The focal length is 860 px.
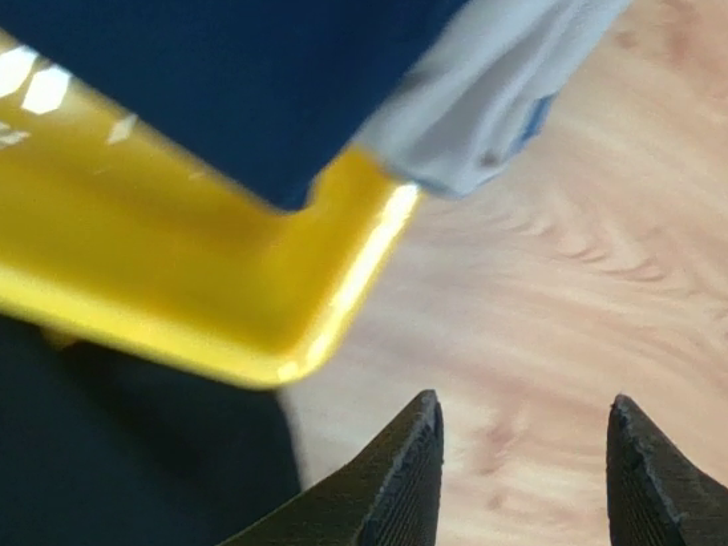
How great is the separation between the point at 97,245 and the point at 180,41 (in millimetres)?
74

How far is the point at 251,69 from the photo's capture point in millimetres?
206

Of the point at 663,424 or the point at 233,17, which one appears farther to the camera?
the point at 663,424

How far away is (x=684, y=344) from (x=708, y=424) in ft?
0.166

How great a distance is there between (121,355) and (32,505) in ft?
0.172

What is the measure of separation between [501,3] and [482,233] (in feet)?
0.442

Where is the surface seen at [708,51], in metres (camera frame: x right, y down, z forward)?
(0.123, -0.080, 0.295)

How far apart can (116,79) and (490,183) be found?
138 millimetres

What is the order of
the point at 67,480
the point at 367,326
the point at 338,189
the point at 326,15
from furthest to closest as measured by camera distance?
the point at 367,326 → the point at 67,480 → the point at 338,189 → the point at 326,15

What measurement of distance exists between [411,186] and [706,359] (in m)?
0.202

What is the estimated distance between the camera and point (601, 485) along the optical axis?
1.254ft

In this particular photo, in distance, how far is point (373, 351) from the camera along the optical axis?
0.330 m

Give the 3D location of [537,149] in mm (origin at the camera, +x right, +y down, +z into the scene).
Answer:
(62, -44, 303)

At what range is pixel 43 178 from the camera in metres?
0.274

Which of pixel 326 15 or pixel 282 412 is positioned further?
pixel 282 412

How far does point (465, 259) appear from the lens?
0.319 metres

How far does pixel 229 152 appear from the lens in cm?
21.4

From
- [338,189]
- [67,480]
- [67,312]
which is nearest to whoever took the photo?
[67,312]

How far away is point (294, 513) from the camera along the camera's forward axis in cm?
9.6

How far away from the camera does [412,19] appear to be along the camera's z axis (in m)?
0.191

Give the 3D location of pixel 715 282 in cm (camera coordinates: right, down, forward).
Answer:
(14.6, 0.4, 34.0)

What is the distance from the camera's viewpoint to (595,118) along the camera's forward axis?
0.987 ft

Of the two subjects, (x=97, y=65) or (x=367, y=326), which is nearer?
(x=97, y=65)
